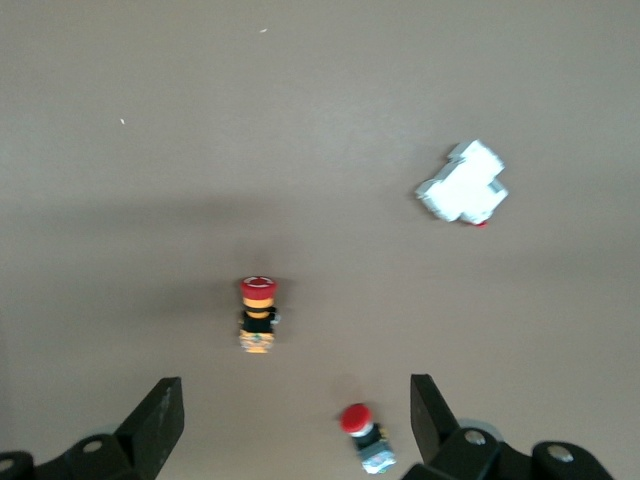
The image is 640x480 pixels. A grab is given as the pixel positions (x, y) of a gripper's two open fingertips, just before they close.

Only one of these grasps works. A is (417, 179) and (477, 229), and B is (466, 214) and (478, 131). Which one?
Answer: A

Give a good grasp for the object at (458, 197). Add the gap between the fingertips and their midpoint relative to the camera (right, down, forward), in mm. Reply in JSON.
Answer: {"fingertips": [[438, 163], [467, 232]], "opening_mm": 84, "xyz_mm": [142, -47, 420]}

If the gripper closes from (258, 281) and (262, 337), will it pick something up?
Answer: No

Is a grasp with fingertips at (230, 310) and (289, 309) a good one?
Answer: Yes

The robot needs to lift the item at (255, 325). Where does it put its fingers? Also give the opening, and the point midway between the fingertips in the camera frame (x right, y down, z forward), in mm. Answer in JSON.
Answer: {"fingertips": [[232, 311], [287, 312]], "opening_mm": 59, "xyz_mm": [-68, 77, 424]}

